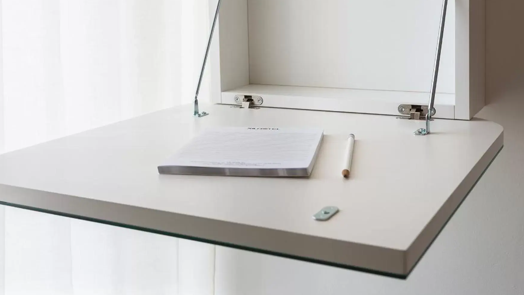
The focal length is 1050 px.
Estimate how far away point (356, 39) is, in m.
1.45
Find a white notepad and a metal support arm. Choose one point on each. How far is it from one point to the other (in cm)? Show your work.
White notepad: pixel (248, 153), depth ≈ 109.1 cm
Metal support arm: pixel (438, 55), depth ≈ 122.5 cm
Difference across the image ≈ 25.0 cm
Depth difference = 122.5 − 109.1 = 13.4 cm
Distance = √(difference across the image² + depth difference²) = √(25.0² + 13.4²) = 28.4 cm
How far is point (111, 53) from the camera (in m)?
1.49
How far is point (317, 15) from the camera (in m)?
1.48
